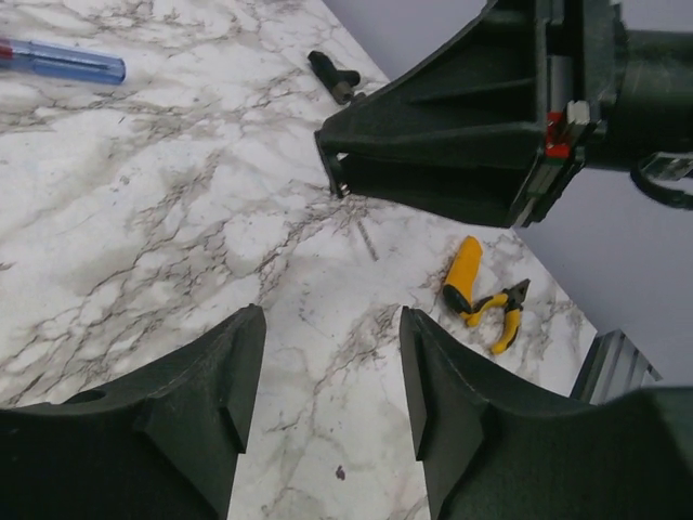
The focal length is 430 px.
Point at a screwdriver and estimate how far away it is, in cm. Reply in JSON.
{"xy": [51, 60], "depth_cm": 33.5}
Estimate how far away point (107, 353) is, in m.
0.26
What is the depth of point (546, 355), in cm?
50.9
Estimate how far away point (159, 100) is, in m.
0.39
